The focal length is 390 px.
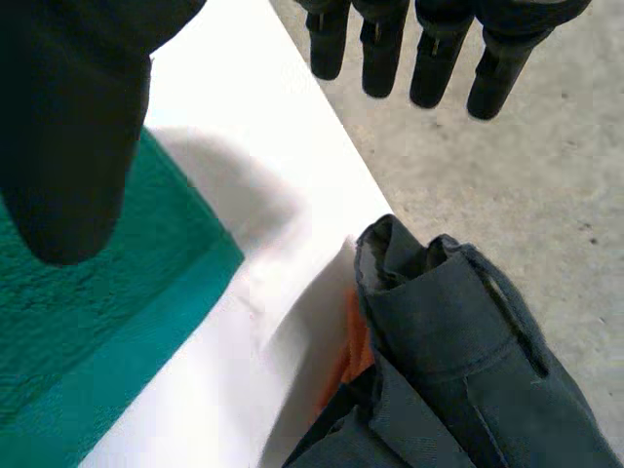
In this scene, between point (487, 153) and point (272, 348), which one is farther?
point (487, 153)

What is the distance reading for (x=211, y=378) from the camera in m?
0.158

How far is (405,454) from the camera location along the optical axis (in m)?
0.129

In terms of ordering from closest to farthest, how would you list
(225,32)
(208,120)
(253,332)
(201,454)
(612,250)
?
(201,454) → (253,332) → (208,120) → (225,32) → (612,250)

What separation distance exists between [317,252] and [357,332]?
6.8 centimetres

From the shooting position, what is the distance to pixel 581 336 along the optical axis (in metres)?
0.541

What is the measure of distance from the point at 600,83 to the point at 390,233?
1.181 ft

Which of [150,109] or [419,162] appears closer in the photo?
[150,109]

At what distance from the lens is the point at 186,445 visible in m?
0.136

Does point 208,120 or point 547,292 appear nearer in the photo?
point 208,120

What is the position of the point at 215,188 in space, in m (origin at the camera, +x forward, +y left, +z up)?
(0.218, 0.053, 0.024)

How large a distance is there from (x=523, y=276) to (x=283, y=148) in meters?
0.410

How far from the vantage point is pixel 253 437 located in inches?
6.41

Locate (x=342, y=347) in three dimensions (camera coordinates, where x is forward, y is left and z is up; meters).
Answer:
(0.254, -0.023, -0.077)

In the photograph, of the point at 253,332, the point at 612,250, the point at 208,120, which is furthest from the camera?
the point at 612,250

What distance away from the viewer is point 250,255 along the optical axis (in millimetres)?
216

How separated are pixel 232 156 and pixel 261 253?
69mm

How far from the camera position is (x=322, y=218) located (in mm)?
323

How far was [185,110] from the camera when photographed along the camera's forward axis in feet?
0.745

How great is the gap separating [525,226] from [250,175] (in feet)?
1.377

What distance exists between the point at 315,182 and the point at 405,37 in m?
0.264

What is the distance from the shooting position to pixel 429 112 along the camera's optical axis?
1.640 feet

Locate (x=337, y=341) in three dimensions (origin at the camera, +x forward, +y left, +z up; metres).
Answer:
(0.253, -0.019, -0.073)
